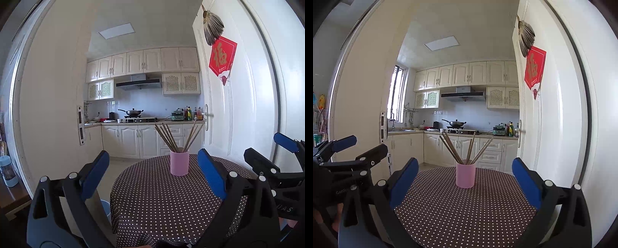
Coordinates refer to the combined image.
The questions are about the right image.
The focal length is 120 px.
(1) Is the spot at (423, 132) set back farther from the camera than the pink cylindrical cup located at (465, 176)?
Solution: yes
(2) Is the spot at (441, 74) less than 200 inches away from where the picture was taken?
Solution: yes
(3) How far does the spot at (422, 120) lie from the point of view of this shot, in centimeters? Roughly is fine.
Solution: Approximately 301 centimeters.
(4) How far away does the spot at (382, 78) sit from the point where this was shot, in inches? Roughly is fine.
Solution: The depth is 15 inches.
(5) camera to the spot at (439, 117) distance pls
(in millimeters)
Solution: It's 2836 millimeters away.
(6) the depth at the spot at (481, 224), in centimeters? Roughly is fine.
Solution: Maybe 22 centimeters.
